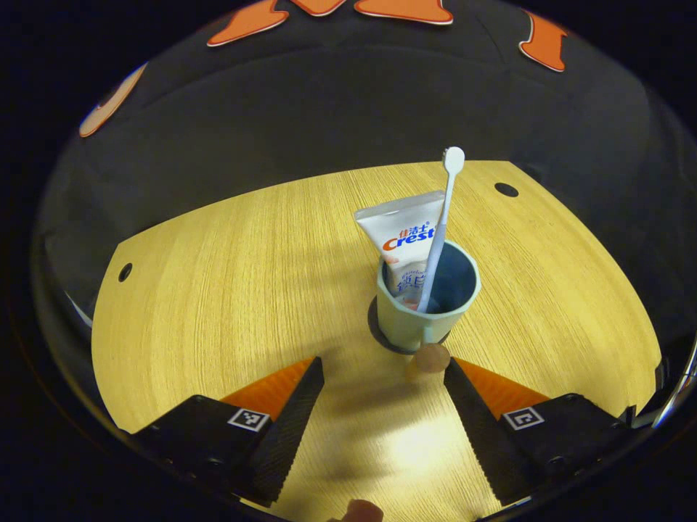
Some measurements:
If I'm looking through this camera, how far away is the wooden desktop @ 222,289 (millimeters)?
274 mm

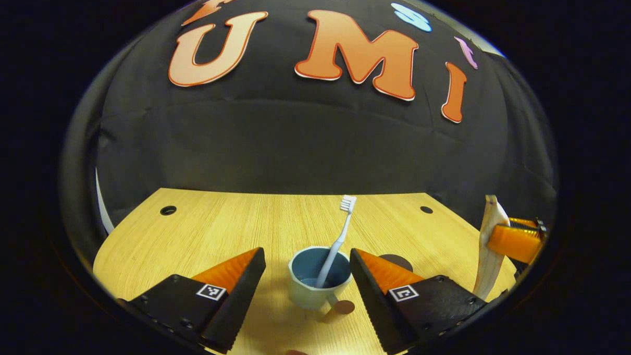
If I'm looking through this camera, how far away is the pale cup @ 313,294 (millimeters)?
146 mm

